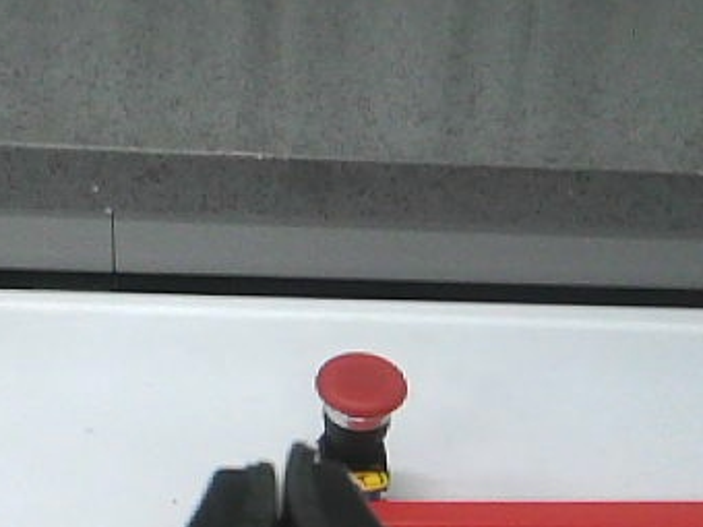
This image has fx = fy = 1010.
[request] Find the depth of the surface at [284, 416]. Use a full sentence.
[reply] Seen from the camera, the surface at [284, 416] lies at a depth of 51.5 cm.
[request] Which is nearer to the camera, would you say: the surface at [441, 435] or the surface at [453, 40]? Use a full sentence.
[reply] Of the surface at [441, 435] and the surface at [453, 40], the one in front from the camera's view is the surface at [441, 435].
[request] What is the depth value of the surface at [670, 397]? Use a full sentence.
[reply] The camera sees the surface at [670, 397] at a depth of 55.9 cm.
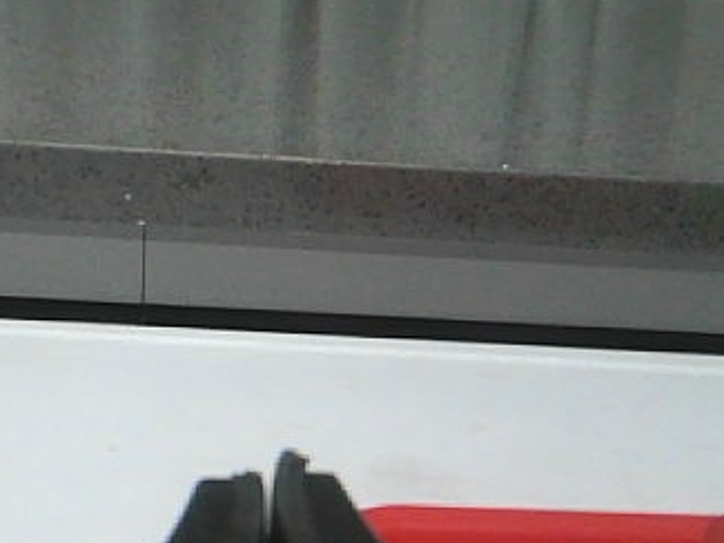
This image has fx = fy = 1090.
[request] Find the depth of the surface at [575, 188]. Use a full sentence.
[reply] Seen from the camera, the surface at [575, 188] lies at a depth of 54.9 cm.
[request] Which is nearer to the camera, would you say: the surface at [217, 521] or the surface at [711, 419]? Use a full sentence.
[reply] Of the surface at [217, 521] and the surface at [711, 419], the one in front from the camera's view is the surface at [217, 521].
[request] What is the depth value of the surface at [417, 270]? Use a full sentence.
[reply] The camera sees the surface at [417, 270] at a depth of 57.5 cm.
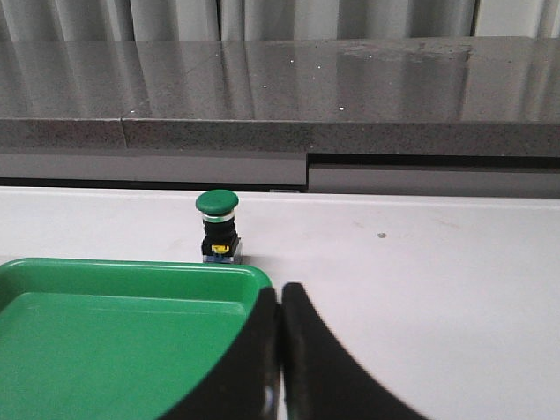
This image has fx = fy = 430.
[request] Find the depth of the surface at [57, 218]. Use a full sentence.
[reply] Seen from the camera, the surface at [57, 218] lies at a depth of 51.9 cm.
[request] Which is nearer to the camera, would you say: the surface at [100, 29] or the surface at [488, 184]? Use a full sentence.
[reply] Of the surface at [100, 29] and the surface at [488, 184], the one in front from the camera's view is the surface at [488, 184].
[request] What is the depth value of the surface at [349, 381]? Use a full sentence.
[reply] The camera sees the surface at [349, 381] at a depth of 7.1 cm.
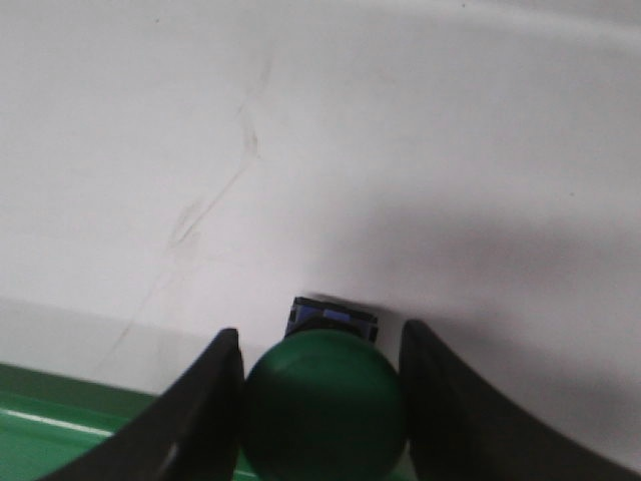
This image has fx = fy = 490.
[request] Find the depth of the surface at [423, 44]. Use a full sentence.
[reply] Seen from the camera, the surface at [423, 44] lies at a depth of 19.1 cm.
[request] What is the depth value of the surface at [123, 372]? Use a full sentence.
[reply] The camera sees the surface at [123, 372] at a depth of 18.6 cm.
